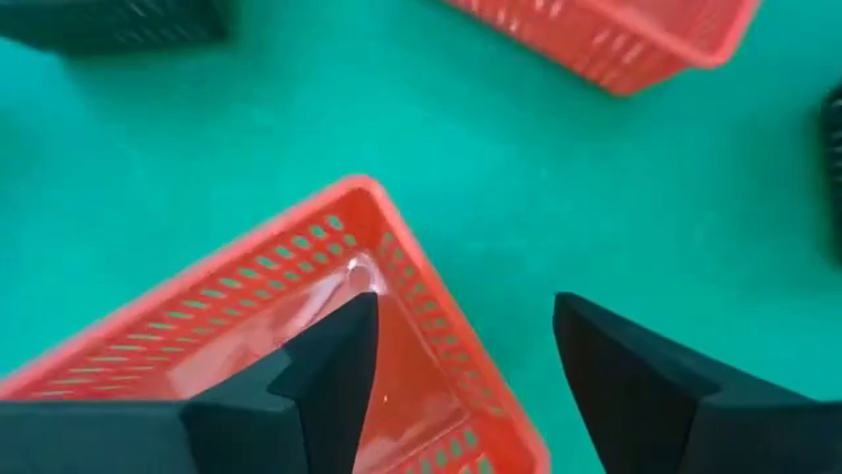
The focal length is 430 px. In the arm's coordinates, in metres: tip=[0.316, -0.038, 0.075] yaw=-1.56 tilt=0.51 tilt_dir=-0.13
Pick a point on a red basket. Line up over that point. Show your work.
Red basket: at (337, 250)
Going straight down, the gripper lands at: (437, 312)
Offset right in the image ≈ -0.043 m
Offset up in the image ≈ 0.026 m
Image right, in the arm's axes = (cos(yaw), sin(yaw)) = (cos(-1.56), sin(-1.56)) = (0.011, -1.000)
Image up, in the arm's axes = (-sin(yaw), cos(yaw)) = (1.000, 0.011)
Move = offset right × image right + offset up × image up = -0.043 × (0.011, -1.000) + 0.026 × (1.000, 0.011) = (0.026, 0.043) m
Goal = tip + move = (0.316, -0.038) + (0.026, 0.043) = (0.342, 0.005) m
Distance to move = √(0.026² + 0.043²) = 0.050 m
Lined up already (within 0.02 m)? 0.050 ≥ 0.02, so no
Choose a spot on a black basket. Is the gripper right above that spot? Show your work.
Black basket: at (69, 26)
Going straight down, the gripper lands at: (437, 312)
Offset right in the image ≈ -0.154 m
Offset up in the image ≈ 0.117 m
Image right, in the arm's axes = (cos(yaw), sin(yaw)) = (cos(-1.56), sin(-1.56)) = (0.011, -1.000)
Image up, in the arm's axes = (-sin(yaw), cos(yaw)) = (1.000, 0.011)
Move = offset right × image right + offset up × image up = -0.154 × (0.011, -1.000) + 0.117 × (1.000, 0.011) = (0.115, 0.155) m
Goal = tip + move = (0.316, -0.038) + (0.115, 0.155) = (0.431, 0.117) m
Distance to move = √(0.115² + 0.155²) = 0.193 m
Lined up (within 0.02 m)? 0.193 ≥ 0.02, so no
